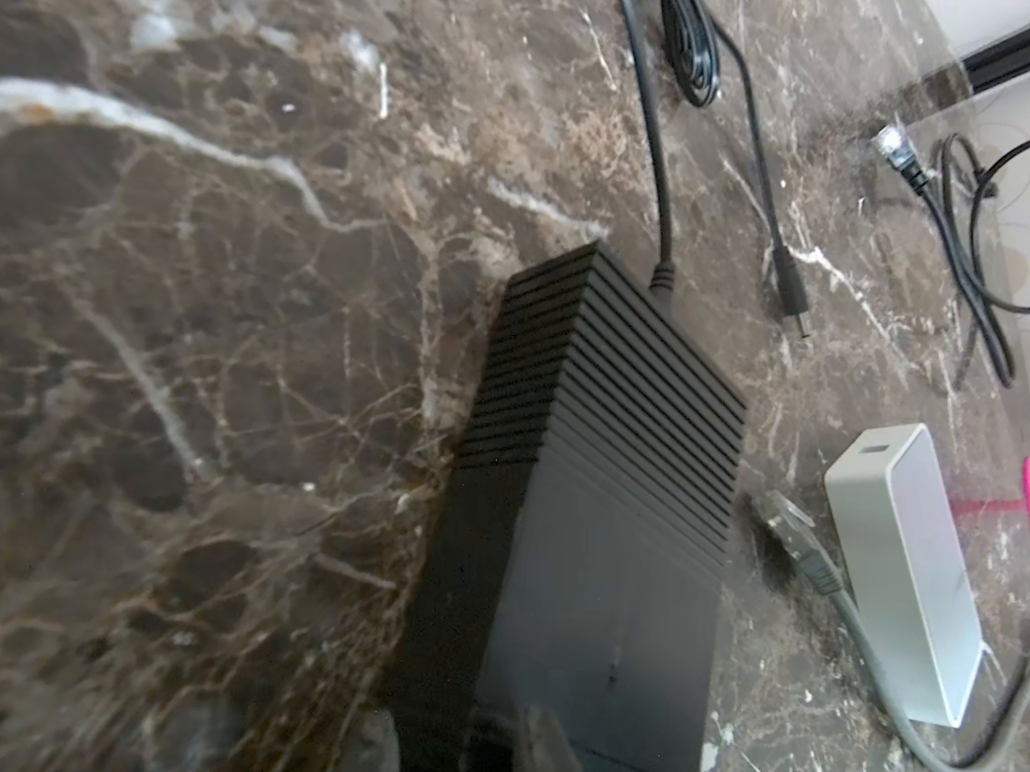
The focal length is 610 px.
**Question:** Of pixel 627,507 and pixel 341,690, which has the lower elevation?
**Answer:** It's pixel 341,690.

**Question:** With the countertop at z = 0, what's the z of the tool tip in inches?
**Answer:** The drop is 0.9 inches.

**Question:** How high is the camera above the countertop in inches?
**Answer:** It's 4.1 inches up.

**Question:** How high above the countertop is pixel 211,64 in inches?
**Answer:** It's 0.0 inches up.

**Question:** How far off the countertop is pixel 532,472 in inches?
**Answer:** Its height is 1.0 inches.

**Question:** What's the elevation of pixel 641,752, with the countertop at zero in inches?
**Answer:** It's 1.0 inches up.

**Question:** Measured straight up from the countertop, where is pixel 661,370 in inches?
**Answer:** It's 1.2 inches up.

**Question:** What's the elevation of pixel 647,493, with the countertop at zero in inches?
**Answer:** It's 1.1 inches up.

